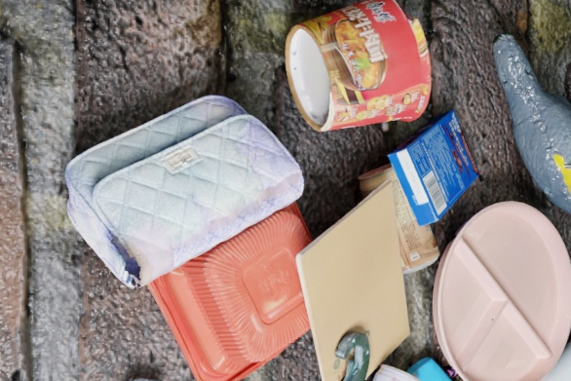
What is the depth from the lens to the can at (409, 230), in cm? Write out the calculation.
Opposite edges: (373, 169), (426, 268)
Actual span across the view ≈ 12.4 cm
Span in the image = sqrt((426 - 373)^2 + (268 - 169)^2) = 112 px
Focal length ≈ 890 px
Depth = focal length * actual span / span in the image = 890 * 12.4 / 112 = 98.5 cm
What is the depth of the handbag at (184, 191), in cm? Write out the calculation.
Opposite edges: (82, 237), (272, 133)
Actual span across the view ≈ 20.0 cm
Span in the image = sqrt((272 - 82)^2 + (237 - 133)^2) = 217 px
Depth = focal length * actual span / span in the image = 890 * 20.0 / 217 = 82.0 cm
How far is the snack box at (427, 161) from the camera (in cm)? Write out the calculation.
Opposite edges: (454, 111), (420, 224)
Actual span across the view ≈ 13.1 cm
Span in the image = sqrt((454 - 420)^2 + (224 - 111)^2) = 118 px
Depth = focal length * actual span / span in the image = 890 * 13.1 / 118 = 98.8 cm
